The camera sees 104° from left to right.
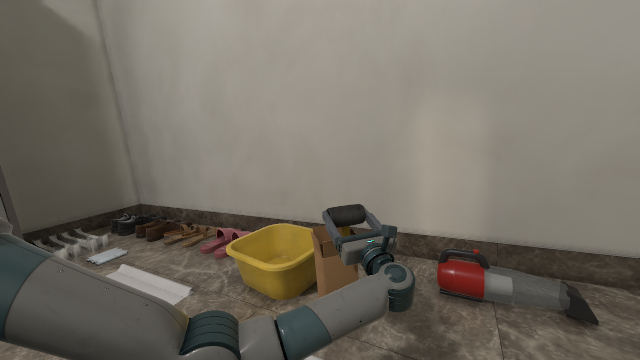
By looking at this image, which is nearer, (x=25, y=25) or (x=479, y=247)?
(x=479, y=247)

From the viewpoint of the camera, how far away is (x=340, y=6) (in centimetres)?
101.7

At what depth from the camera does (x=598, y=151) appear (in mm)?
745

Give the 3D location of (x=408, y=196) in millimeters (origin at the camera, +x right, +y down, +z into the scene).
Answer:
(365, 68, 1038)

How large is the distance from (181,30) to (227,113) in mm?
577

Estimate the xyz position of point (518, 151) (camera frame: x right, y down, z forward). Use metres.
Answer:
(0.660, -0.095, 0.836)

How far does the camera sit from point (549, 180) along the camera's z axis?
812mm

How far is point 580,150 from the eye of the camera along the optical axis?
0.764 m

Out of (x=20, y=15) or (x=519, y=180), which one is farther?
(x=20, y=15)

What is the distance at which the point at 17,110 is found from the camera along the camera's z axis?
151.6 centimetres

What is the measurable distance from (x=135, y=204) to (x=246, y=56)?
162.0cm

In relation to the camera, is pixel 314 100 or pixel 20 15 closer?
pixel 314 100

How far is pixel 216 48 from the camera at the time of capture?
1375mm

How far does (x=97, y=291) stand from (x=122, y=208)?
2.113 metres

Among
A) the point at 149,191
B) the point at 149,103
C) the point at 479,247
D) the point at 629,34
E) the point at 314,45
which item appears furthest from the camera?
the point at 149,191

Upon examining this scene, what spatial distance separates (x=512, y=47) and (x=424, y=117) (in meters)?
0.320

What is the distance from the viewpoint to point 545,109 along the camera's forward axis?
783mm

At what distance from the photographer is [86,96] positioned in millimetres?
1795

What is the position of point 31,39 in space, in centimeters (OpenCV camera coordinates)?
(-179.2, -87.3, 156.2)

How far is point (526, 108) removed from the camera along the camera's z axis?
0.804 metres

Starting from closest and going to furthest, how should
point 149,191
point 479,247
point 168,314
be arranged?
point 168,314
point 479,247
point 149,191

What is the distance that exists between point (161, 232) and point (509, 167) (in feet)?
5.883

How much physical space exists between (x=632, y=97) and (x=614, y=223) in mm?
366
